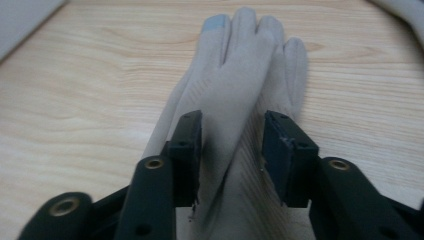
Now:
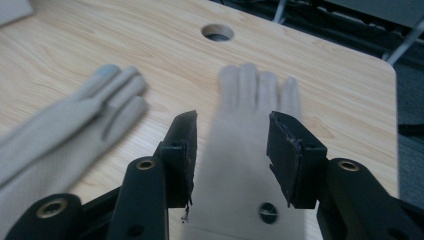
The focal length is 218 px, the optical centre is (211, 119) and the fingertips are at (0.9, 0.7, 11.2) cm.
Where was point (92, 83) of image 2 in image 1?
[214, 41]
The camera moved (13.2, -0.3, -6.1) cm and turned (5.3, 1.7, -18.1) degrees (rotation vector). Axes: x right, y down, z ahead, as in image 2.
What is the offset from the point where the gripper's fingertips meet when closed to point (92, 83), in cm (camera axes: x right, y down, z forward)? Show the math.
In image 1: (214, 41)
Lens distortion: small
Without the rotation = (214, 41) rotated by (-5.3, -1.7, 18.1) degrees = (228, 66)
Disparity in x = 228 − 92 = 136 px
Pixels from centre = 228 − 211 = 17 px
Depth = (focal length × move right − pixels from centre × move ahead) ÷ disparity = (218 × 13.2 − 17 × (-6.1)) ÷ 136 = (2877.6 − (-103.7)) ÷ 136 = 2981.3 ÷ 136 = 21.9 cm
Right of the camera ≈ -12.1 cm
Down from the camera ≈ -3.7 cm
Offset = (right, down, depth) − fingertips = (-12.1, -3.7, 21.9) − (0.9, 0.7, 11.2) = (-13.0, -4.4, 10.7) cm
Between the fingers? no
